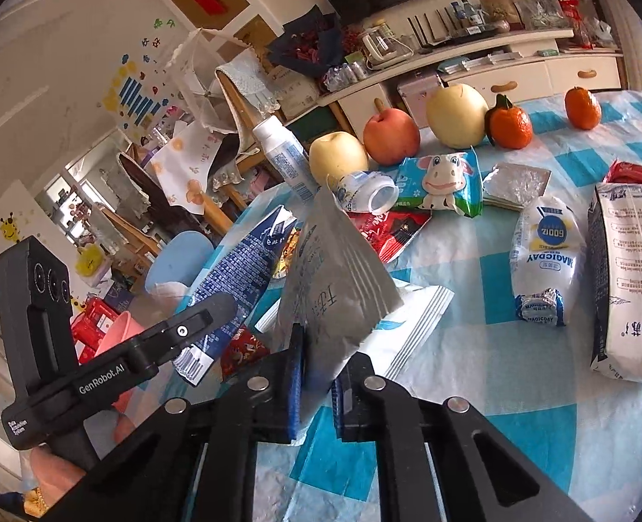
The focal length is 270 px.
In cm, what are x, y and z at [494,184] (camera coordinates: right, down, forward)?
(16.1, -7.1, 20.7)

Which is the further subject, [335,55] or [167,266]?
[335,55]

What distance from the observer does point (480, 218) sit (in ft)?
0.68

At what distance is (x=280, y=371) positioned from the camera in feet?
0.28

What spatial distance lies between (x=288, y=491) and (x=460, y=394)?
0.13 m

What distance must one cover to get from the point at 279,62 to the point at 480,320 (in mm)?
1517

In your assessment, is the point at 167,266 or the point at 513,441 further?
the point at 167,266

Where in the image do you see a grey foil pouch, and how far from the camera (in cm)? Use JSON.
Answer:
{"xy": [333, 283], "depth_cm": 9.7}

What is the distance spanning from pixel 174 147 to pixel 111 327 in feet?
3.66

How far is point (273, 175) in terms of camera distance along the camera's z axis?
79.14 inches

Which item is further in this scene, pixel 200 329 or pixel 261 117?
pixel 261 117

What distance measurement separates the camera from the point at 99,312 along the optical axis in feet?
7.22

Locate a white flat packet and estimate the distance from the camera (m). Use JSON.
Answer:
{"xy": [413, 322], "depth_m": 0.172}

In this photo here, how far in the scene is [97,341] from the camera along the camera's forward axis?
81.95 inches

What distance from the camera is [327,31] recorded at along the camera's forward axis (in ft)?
3.21

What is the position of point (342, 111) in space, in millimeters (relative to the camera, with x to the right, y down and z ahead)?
(117, -788, 1272)

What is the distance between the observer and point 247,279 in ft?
0.54

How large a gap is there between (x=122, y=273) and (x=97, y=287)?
1.521ft

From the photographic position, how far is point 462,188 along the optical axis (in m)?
0.21
